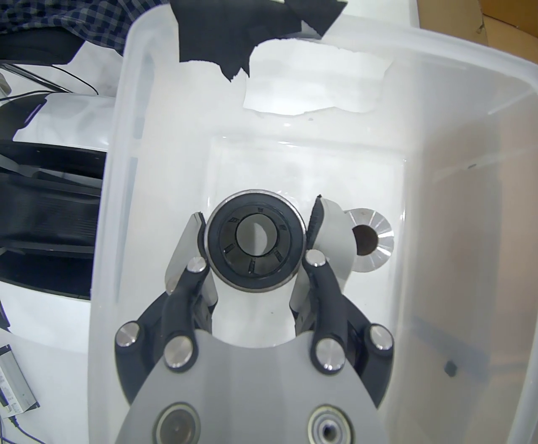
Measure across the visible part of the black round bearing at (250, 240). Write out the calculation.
Actual size: about 5.1 cm
Edge pixels: (204, 240), (305, 240)
Size in the image = 305 - 204 = 101 px
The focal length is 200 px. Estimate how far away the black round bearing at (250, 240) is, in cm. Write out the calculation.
Depth = focal length * actual size / size in the image = 200 * 5.1 / 101 = 10.1 cm
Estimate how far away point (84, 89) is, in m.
0.55
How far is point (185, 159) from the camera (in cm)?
14.3
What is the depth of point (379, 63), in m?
0.08
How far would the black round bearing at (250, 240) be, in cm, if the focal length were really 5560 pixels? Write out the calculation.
Depth = focal length * actual size / size in the image = 5560 * 5.1 / 101 = 280.8 cm
